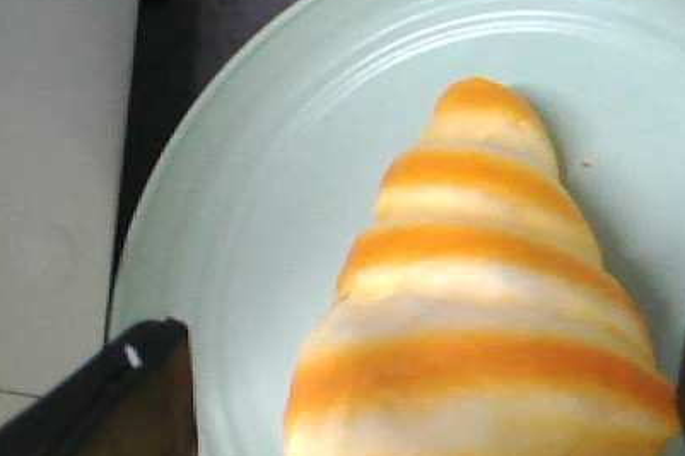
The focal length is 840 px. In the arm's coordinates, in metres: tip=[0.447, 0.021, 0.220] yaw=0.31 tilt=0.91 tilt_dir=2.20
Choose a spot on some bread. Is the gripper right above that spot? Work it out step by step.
Bread: pixel (480, 354)
Spot straight below the gripper: (519, 422)
Error right in the picture ≈ -0.006 m
Error up in the picture ≈ 0.012 m
Picture right, in the arm's axes = (cos(yaw), sin(yaw)) = (cos(0.31), sin(0.31)) = (0.952, 0.305)
Picture up, in the arm's axes = (-sin(yaw), cos(yaw)) = (-0.305, 0.952)
Move = error right * picture right + error up * picture up = -0.006 * (0.952, 0.305) + 0.012 * (-0.305, 0.952) = (-0.009, 0.010) m
Target = tip + move = (0.447, 0.021) + (-0.009, 0.010) = (0.438, 0.031) m
Length of the move = sqrt((-0.009)^2 + 0.010^2) = 0.013 m
Lined up (within 0.02 m)? 0.013 < 0.02, so yes
